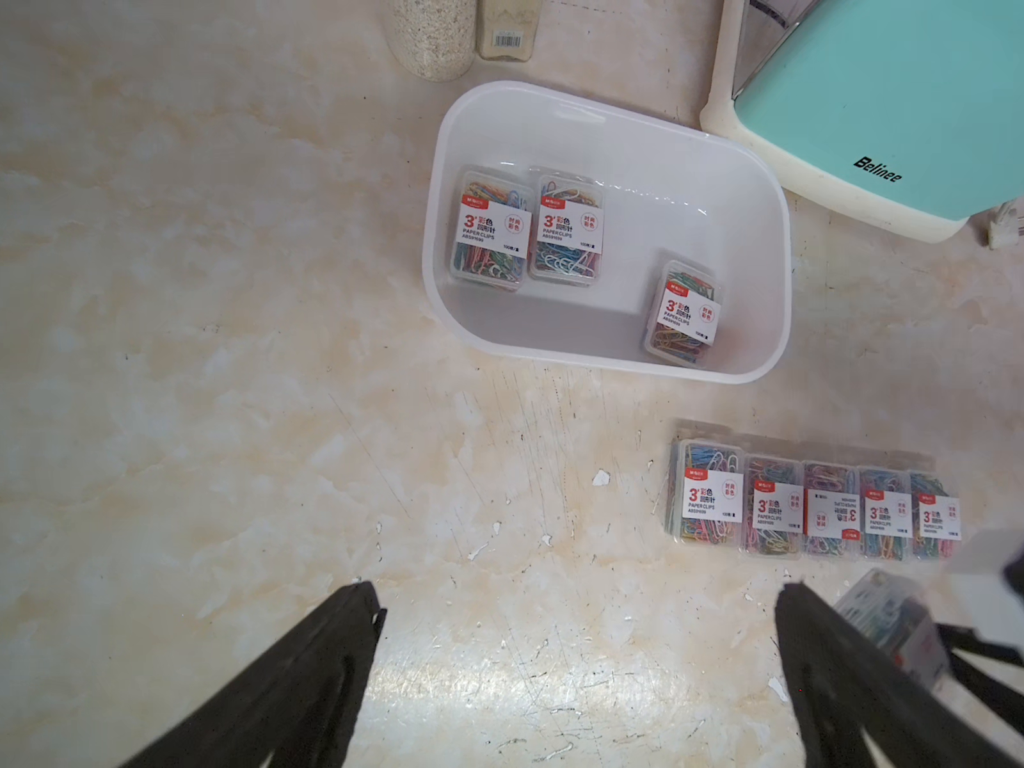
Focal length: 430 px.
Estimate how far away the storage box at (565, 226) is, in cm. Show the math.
Actual span: about 24.4 cm
Edge pixels: (426, 207), (791, 257)
Span in the image = sqrt((791 - 426)^2 + (257 - 207)^2) = 368 px
Depth = focal length * actual span / span in the image = 430 * 24.4 / 368 = 28.5 cm
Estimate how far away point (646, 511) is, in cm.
31.7
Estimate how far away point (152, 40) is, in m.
0.278
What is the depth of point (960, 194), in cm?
35.6
